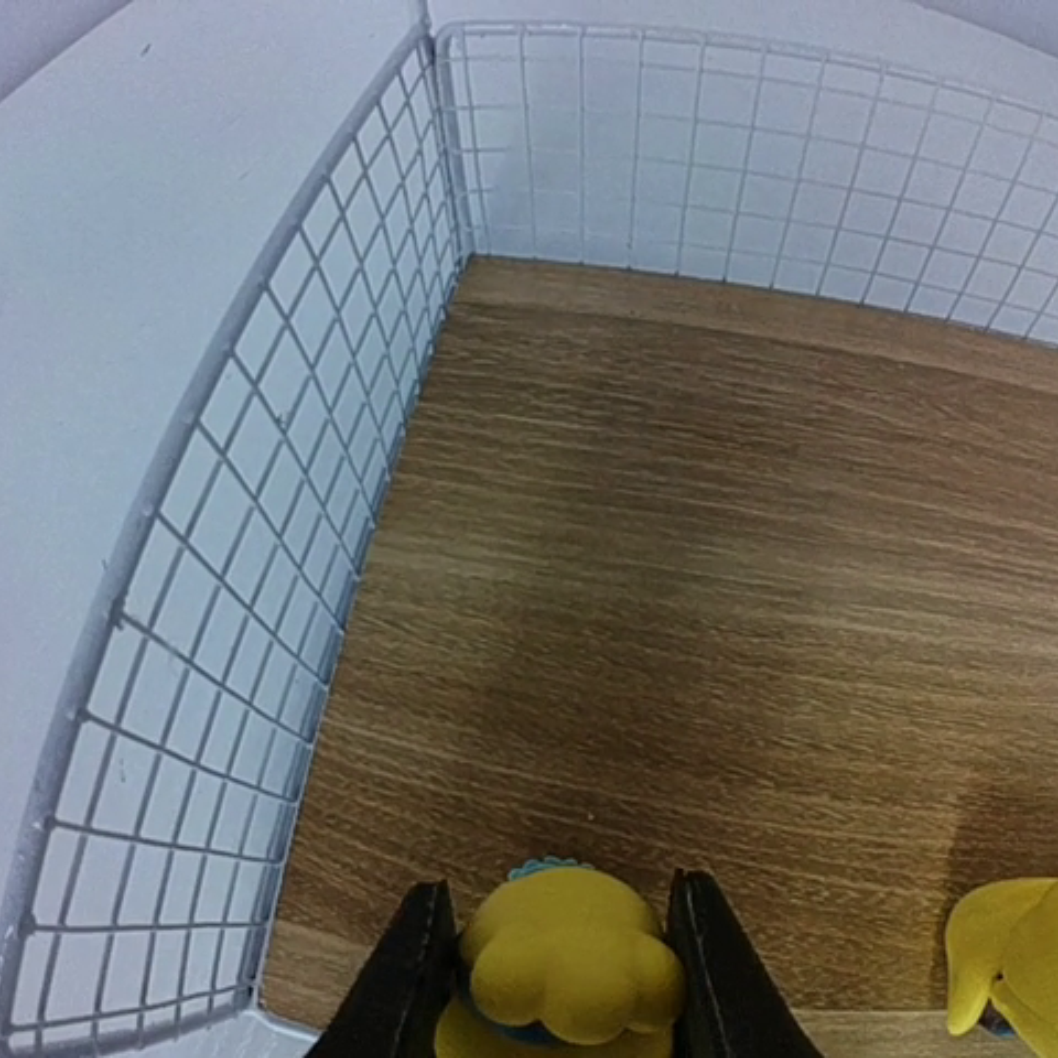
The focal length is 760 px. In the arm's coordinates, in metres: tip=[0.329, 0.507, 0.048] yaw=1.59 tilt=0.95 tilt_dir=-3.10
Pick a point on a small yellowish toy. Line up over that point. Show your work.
Small yellowish toy: pixel (560, 966)
Spot straight below the gripper: (557, 916)
Gap right in the image ≈ 0.002 m
Gap up in the image ≈ -0.005 m
Image right, in the arm's axes = (cos(yaw), sin(yaw)) = (cos(1.59), sin(1.59)) = (-0.019, 1.000)
Image up, in the arm's axes = (-sin(yaw), cos(yaw)) = (-1.000, -0.019)
Move = gap right × image right + gap up × image up = 0.002 × (-0.019, 1.000) + (-0.005) × (-1.000, -0.019) = (0.005, 0.002) m
Target = tip + move = (0.329, 0.507) + (0.005, 0.002) = (0.334, 0.509) m
Length of the move = √(0.005² + 0.002²) = 0.005 m
Lined up before moving (within 0.02 m)? 0.005 < 0.02, so yes
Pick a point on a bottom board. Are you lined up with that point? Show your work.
Bottom board: pixel (754, 549)
Spot straight below the gripper: (557, 916)
Gap right in the image ≈ 0.041 m
Gap up in the image ≈ 0.072 m
Image right, in the arm's axes = (cos(yaw), sin(yaw)) = (cos(1.59), sin(1.59)) = (-0.019, 1.000)
Image up, in the arm's axes = (-sin(yaw), cos(yaw)) = (-1.000, -0.019)
Move = gap right × image right + gap up × image up = 0.041 × (-0.019, 1.000) + 0.072 × (-1.000, -0.019) = (-0.073, 0.040) m
Target = tip + move = (0.329, 0.507) + (-0.073, 0.040) = (0.256, 0.547) m
Length of the move = √((-0.073)² + 0.040²) = 0.083 m
Lined up (within 0.02 m)? 0.083 ≥ 0.02, so no
